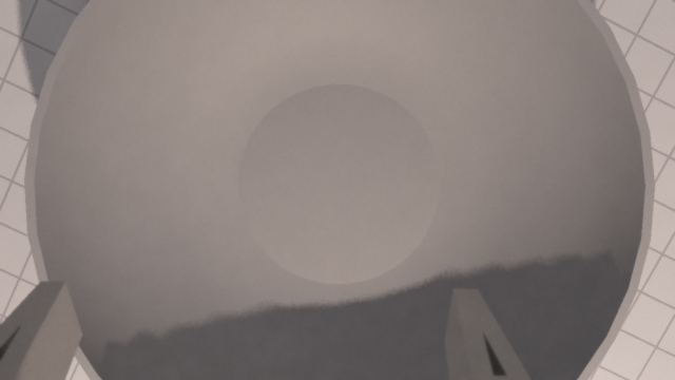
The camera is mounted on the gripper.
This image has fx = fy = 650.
From the lens, the bowl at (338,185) is about 25 centimetres away.
Looking down the gripper's axis, the fingertips are behind the point at (282,32) by 14 centimetres.
Laterally, the point at (138,2) lies away from the gripper tips by 5 centimetres to the left.
In the left-right direction, the point at (667,211) is displaced from the claw by 15 centimetres to the right.
